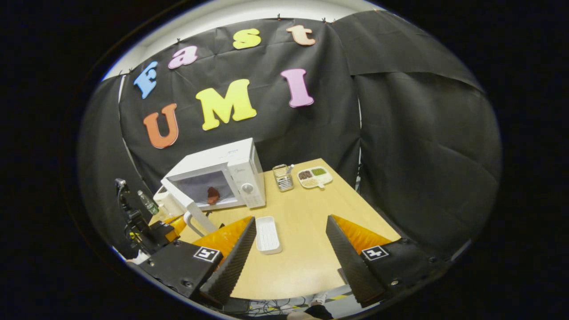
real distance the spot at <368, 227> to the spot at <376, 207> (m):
0.892
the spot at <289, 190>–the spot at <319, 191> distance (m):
0.144
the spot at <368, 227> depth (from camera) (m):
0.353
